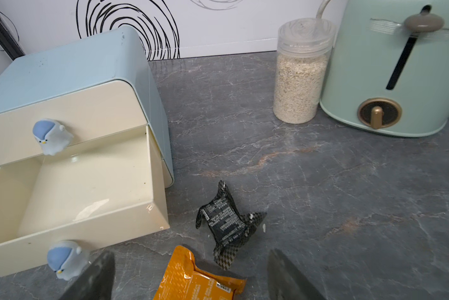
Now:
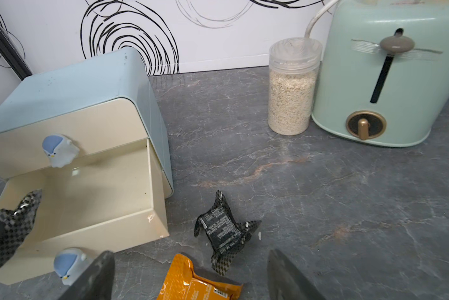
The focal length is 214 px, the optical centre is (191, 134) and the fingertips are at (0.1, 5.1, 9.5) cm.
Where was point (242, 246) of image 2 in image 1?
[246, 239]
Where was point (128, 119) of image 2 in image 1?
[125, 103]
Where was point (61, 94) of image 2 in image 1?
[53, 76]
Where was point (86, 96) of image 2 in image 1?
[80, 77]
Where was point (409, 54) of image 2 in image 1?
[435, 34]
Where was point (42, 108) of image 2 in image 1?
[32, 90]
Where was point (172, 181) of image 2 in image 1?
[172, 170]
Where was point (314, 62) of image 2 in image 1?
[327, 44]
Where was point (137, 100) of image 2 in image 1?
[136, 83]
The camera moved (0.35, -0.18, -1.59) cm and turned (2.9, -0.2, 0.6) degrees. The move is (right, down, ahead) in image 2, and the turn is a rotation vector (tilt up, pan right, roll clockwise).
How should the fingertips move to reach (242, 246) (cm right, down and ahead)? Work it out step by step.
Match in image 1: (246, 239)
Lens distortion: small
Corrected for the turn = (246, 239) rotated by (-2.9, 0.2, -0.6) degrees = (249, 252)
Parallax in x = 249 - 242 = 7 px, too small to triangulate
Estimated depth ~ 23.2 cm
Right of the camera ~ 5.5 cm
Down from the camera ~ 11.3 cm
From the fingertips = (right, down, depth) - fingertips = (5.5, 11.3, 23.2) - (0.1, 5.1, 9.5) = (5.4, 6.2, 13.7) cm
Between the fingers? no
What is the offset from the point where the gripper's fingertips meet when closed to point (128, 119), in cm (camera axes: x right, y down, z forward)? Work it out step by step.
Match in image 1: (125, 103)
Lens distortion: small
Corrected for the turn = (125, 103) rotated by (-2.9, 0.2, -0.6) degrees = (126, 115)
Parallax in y = 115 - 119 = -4 px, too small to triangulate
Estimated depth ~ 22.0 cm
Right of the camera = (x - centre x) * depth / focal length = (128 - 191) * 22.0 / 214 = -6.5 cm
Down from the camera = (y - centre y) * depth / focal length = (119 - 134) * 22.0 / 214 = -1.5 cm
From the fingertips = (right, down, depth) - fingertips = (-6.5, -1.5, 22.0) - (0.1, 5.1, 9.5) = (-6.6, -6.6, 12.5) cm
Between the fingers? no
